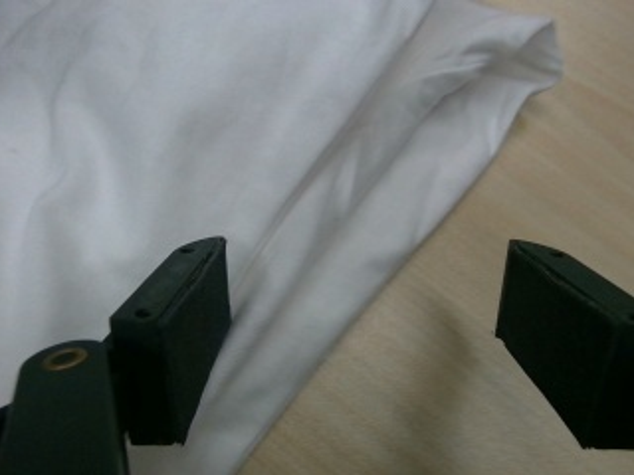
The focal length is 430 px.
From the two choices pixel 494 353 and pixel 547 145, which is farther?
pixel 547 145

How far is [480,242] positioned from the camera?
0.423ft

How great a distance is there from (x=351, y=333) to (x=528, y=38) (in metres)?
0.109

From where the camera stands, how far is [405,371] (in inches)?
4.38

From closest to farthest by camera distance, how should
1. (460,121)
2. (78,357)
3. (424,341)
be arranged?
(78,357) → (424,341) → (460,121)

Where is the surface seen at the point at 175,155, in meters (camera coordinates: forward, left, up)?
(0.123, 0.040, 0.023)

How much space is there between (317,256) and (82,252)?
6.1cm

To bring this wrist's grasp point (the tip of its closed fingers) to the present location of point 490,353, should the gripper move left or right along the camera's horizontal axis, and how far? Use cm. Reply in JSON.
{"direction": "right", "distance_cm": 3.7}

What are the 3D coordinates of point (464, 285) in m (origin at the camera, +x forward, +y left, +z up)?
(0.123, -0.042, -0.014)

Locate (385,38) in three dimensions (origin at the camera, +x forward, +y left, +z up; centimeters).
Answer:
(14.2, -2.3, 6.6)

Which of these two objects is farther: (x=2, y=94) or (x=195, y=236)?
(x=2, y=94)

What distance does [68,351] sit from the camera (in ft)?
0.205

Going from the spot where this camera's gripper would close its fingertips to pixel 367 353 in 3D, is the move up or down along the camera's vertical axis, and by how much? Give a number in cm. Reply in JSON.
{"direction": "down", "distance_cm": 2.2}

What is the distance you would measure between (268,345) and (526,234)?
85mm

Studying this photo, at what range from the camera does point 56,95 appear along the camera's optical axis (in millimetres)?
128

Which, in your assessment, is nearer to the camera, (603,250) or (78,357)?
(78,357)

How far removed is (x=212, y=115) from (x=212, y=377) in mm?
74

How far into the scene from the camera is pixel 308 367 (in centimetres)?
10.9

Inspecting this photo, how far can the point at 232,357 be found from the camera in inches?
4.16

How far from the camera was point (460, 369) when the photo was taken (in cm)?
11.3

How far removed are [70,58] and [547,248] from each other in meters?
0.142

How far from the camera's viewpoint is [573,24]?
6.86 inches

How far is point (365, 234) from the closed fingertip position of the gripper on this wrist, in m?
0.012

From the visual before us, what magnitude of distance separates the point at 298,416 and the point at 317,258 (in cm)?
4.1

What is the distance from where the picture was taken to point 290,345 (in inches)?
4.34

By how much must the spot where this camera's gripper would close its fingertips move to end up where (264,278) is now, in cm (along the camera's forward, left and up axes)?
(0.1, 2.4, -0.2)

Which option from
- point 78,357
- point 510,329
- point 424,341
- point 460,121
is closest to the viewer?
point 78,357
